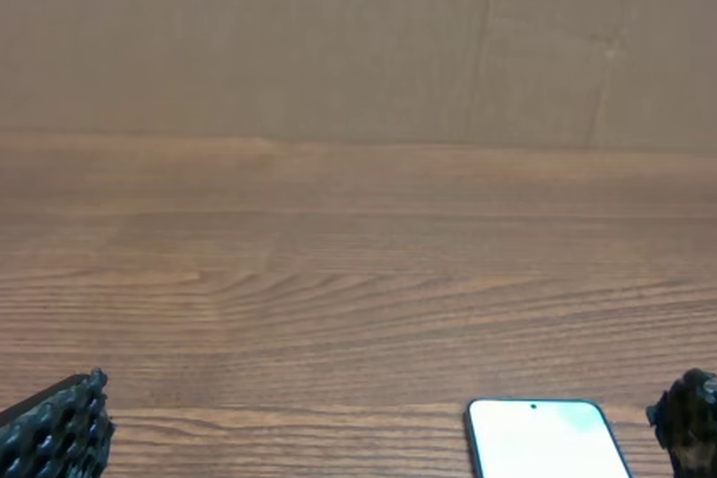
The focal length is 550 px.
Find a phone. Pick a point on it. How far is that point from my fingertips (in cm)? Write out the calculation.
Where the fingertips would meet: pixel (363, 405), depth ≈ 9.5 cm
Phone: pixel (552, 468), depth ≈ 26.8 cm
Forward = object depth − fingertip depth = 26.8 − 9.5 = 17.3 cm
Right of the fingertips ≈ 9.2 cm
Down from the fingertips ≈ 9.3 cm
Straight-line distance = √(forward² + right² + down²) = √(17.3² + 9.2² + 9.3²) = 21.7 cm
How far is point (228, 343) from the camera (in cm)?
33.5
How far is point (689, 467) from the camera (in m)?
0.087
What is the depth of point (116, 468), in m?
0.260
